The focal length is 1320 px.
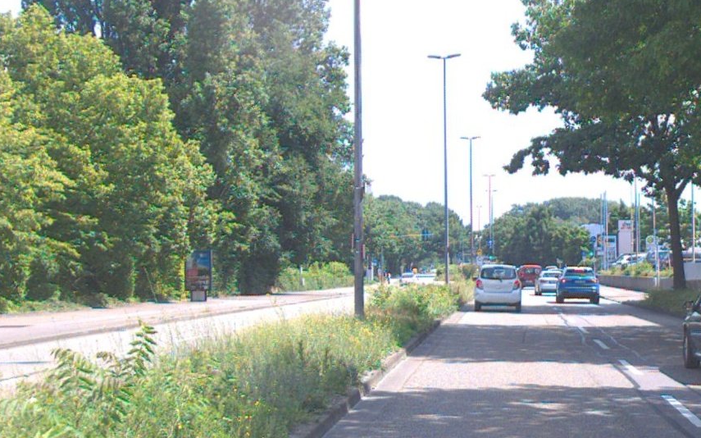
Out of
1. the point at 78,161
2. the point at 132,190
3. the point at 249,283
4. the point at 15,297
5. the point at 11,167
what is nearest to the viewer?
the point at 11,167

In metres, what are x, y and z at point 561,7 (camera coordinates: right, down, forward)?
(4.27, -4.09, 26.72)

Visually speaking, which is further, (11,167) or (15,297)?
(15,297)

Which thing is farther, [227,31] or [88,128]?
[227,31]

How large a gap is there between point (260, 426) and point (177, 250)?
5109cm

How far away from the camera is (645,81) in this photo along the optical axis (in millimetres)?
24733

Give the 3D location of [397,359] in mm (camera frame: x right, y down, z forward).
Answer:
(733, 2103, 20767)

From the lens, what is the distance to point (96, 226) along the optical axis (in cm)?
4976

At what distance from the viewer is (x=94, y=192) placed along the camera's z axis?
161ft

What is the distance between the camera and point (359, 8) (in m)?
23.9

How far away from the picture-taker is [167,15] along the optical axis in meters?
79.1

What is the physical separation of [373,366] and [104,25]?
61.6 metres

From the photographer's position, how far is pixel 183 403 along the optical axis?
9143mm

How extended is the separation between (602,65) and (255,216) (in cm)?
4697

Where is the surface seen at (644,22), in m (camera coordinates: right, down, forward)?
(5.34, -3.42, 23.75)

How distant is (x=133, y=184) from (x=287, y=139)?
29.2 m

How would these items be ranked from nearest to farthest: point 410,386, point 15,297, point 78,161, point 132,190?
1. point 410,386
2. point 15,297
3. point 78,161
4. point 132,190

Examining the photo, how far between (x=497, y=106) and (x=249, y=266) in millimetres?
35147

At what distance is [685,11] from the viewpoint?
21.8 meters

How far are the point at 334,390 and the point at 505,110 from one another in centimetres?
3523

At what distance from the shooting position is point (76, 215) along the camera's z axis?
51681 millimetres

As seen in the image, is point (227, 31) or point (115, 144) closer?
point (115, 144)

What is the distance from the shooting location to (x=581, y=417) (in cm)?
1401
